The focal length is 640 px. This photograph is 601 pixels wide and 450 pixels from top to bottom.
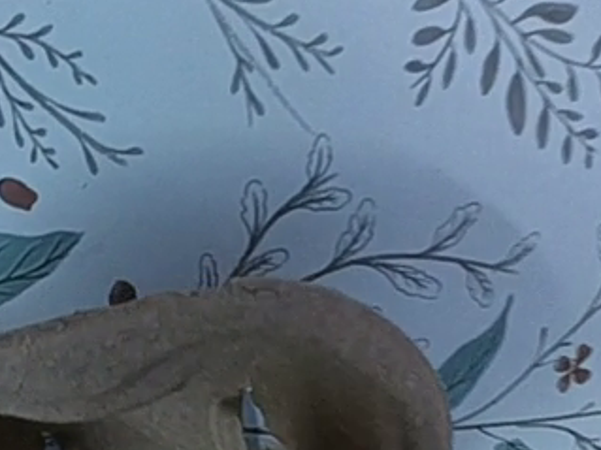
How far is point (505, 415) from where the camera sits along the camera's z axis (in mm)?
161

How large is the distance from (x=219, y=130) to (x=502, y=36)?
0.07 m

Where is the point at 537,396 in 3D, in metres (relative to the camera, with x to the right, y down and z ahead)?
(0.065, 0.046, 0.162)

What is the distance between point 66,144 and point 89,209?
0.55 inches

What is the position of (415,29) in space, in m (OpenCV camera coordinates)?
(0.025, -0.040, 0.129)

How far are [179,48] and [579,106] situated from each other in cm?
9.4

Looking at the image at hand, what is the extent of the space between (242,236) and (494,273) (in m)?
0.06

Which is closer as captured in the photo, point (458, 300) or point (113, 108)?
point (113, 108)

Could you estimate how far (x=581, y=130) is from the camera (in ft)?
0.47

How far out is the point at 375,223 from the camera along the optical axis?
137 millimetres

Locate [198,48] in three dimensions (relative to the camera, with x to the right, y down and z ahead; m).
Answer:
(-0.019, -0.034, 0.119)

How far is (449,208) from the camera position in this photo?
0.462ft

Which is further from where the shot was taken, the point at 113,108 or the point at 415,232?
the point at 415,232

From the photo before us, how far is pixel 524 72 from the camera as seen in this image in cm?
13.7

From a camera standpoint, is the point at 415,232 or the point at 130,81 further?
the point at 415,232

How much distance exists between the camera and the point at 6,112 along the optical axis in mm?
113

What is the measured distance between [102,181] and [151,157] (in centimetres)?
1.1

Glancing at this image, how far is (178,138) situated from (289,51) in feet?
0.09

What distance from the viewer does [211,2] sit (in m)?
0.12

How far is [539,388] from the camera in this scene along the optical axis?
16.1cm

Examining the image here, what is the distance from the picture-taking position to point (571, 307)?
157 millimetres
